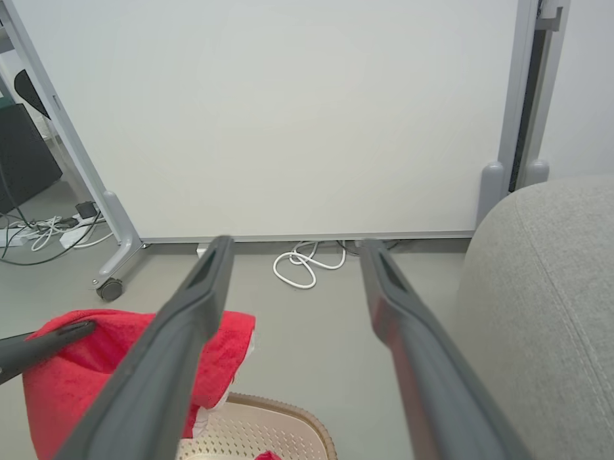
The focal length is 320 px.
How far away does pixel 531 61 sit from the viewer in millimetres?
530

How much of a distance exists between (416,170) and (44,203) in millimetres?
1825

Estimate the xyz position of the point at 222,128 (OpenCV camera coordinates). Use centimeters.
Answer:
(-18.7, -22.5, 70.6)

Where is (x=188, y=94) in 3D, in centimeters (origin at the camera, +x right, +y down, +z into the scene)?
(-25.1, -28.9, 67.4)

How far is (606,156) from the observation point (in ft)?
1.917

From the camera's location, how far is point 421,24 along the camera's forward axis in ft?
1.737

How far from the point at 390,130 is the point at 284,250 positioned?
442 mm

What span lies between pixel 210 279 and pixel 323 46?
23.70 inches

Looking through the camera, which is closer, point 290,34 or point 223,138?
point 290,34

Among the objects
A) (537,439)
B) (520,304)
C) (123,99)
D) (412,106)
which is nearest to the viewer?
(537,439)

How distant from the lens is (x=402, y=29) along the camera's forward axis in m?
0.540

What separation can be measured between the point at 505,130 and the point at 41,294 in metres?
1.272

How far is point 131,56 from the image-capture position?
0.650 m

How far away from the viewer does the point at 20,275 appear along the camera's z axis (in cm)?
104.2

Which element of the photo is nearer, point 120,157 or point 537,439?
point 537,439

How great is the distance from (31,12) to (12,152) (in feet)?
4.460

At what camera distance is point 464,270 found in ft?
1.443

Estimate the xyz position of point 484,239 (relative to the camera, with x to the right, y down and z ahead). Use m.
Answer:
(0.209, 0.011, 0.382)

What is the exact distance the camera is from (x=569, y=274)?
0.252 m

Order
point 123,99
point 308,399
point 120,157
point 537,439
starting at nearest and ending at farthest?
1. point 537,439
2. point 308,399
3. point 123,99
4. point 120,157

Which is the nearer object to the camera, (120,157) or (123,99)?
(123,99)

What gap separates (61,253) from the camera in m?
1.110

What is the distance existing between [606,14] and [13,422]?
126.4 cm
